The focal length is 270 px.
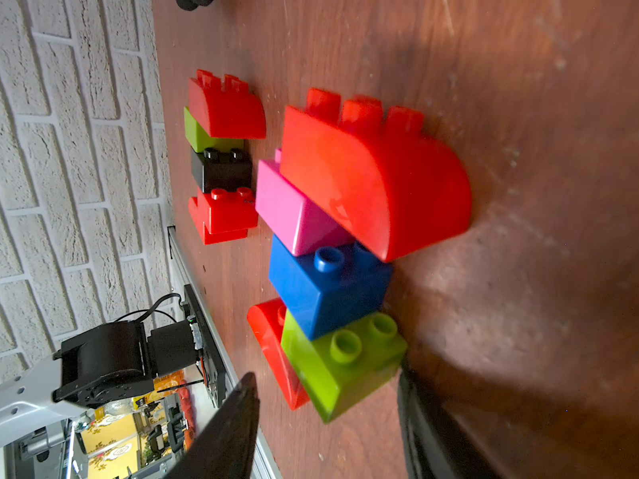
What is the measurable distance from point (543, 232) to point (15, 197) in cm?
71.1

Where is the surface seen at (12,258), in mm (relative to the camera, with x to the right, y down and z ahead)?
(-550, 33, 506)

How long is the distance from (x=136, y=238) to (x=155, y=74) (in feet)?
1.031

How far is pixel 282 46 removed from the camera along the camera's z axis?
12.3 cm

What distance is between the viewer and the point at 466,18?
5.9 cm

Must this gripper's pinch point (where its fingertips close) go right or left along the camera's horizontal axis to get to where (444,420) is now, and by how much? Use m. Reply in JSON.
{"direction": "right", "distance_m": 0.028}

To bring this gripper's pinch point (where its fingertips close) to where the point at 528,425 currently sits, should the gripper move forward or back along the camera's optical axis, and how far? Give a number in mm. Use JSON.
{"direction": "back", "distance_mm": 33}

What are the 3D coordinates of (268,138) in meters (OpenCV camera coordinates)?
(-0.029, -0.054, 0.154)

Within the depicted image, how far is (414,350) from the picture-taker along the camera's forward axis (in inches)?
3.48

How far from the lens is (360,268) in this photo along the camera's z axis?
88 millimetres

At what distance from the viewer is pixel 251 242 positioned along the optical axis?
0.198 m

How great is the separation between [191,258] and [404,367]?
16.09 inches

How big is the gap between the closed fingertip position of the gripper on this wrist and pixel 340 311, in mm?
29

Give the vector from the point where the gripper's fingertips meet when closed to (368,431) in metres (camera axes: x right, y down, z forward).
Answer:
(0.016, 0.027, 0.019)

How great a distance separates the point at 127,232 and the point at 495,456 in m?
0.694

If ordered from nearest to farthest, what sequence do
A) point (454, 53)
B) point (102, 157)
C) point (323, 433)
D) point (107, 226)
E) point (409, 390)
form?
point (454, 53) < point (409, 390) < point (323, 433) < point (102, 157) < point (107, 226)

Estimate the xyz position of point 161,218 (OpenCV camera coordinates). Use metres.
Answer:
(-0.351, -0.045, 0.616)

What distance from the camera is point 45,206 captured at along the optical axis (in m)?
0.505

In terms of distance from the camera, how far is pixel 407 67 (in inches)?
2.86

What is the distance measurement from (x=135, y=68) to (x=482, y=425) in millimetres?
664

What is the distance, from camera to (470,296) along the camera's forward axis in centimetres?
6.9

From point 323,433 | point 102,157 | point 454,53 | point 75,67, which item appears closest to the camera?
point 454,53

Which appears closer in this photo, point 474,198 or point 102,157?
point 474,198

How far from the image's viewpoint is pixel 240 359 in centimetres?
27.3

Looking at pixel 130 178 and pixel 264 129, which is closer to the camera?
pixel 264 129

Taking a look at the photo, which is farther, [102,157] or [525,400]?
[102,157]
